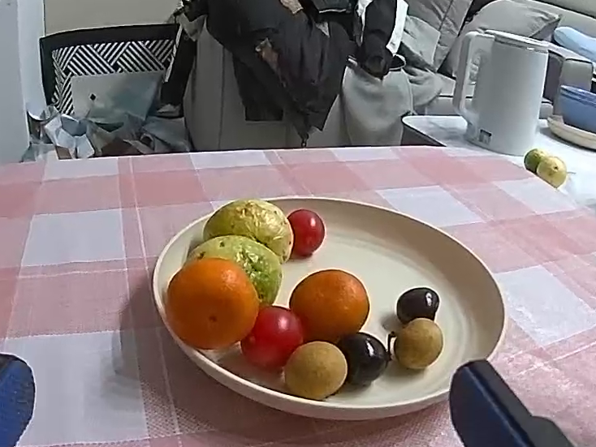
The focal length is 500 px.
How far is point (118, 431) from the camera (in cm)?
20.1
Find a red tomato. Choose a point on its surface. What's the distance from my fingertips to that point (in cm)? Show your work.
Where the fingertips would meet: at (239, 345), depth: about 13.1 cm
Red tomato: at (274, 337), depth: about 22.2 cm
Ahead = object depth - fingertip depth = 22.2 - 13.1 = 9.1 cm
Right of the fingertips: about 1.6 cm
Down from the fingertips: about 2.1 cm
Straight-line distance = sqrt(ahead^2 + right^2 + down^2) = sqrt(9.1^2 + 1.6^2 + 2.1^2) = 9.5 cm
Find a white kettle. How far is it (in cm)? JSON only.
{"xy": [513, 63], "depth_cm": 78.8}
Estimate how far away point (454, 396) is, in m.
0.107
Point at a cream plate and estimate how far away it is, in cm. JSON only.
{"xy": [396, 253], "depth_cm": 33.5}
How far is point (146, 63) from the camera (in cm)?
180.8
